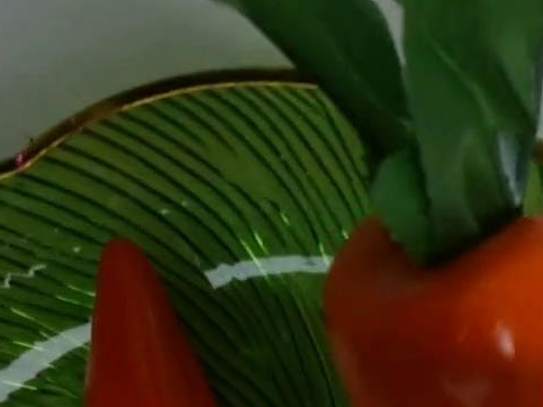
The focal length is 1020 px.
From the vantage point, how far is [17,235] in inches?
8.35

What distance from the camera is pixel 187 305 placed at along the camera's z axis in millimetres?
211

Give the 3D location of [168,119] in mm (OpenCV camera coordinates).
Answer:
(-19, -16, 201)

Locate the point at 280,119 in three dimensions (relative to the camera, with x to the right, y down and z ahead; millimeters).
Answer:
(2, -16, 198)

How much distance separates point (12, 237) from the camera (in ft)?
0.697

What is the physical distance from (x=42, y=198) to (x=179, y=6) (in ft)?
0.161

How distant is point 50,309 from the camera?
216 millimetres

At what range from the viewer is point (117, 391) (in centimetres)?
19.8

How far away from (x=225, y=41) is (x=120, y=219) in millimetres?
43

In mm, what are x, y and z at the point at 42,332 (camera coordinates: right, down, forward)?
(-46, 27, 218)

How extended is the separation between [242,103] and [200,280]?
0.037 meters

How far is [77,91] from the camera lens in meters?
0.233

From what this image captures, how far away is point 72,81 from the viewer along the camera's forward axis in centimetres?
23.3

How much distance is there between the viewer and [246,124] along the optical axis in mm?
200

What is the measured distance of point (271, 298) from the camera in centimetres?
20.9
